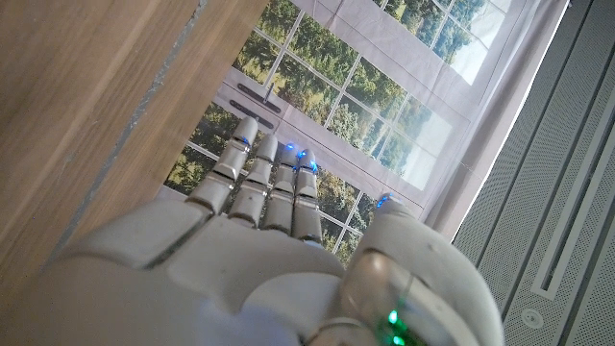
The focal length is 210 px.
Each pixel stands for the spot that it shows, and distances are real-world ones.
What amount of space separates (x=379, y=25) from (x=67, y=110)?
0.722m

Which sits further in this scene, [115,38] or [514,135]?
[514,135]

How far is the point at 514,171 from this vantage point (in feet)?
4.162

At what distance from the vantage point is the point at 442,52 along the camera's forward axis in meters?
0.701

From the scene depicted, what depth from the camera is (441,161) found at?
0.735 metres

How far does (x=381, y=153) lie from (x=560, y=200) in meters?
1.103

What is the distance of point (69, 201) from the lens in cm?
26.0

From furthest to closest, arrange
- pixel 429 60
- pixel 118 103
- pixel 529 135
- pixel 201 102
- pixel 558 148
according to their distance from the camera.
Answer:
pixel 529 135, pixel 558 148, pixel 429 60, pixel 201 102, pixel 118 103

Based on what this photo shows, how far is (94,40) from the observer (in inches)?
7.38

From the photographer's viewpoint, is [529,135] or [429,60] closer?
[429,60]

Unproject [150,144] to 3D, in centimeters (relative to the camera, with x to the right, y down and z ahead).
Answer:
(-27.8, -5.8, 37.1)

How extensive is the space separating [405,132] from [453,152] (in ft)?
0.652

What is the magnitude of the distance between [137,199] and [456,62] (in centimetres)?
96.8

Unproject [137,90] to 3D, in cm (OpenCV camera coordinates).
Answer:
(-21.9, -10.5, 27.1)

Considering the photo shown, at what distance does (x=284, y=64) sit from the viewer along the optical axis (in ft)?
1.944

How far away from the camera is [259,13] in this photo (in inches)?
21.46

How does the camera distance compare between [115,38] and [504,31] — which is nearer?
[115,38]

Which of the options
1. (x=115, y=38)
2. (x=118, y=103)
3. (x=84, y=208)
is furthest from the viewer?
(x=84, y=208)

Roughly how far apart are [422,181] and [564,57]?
1.478 metres

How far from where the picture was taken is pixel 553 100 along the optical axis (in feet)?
4.166

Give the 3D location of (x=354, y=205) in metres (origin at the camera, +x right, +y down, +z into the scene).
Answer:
(0.135, 0.071, 0.677)

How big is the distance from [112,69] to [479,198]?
66.40 inches

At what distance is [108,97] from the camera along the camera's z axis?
233mm
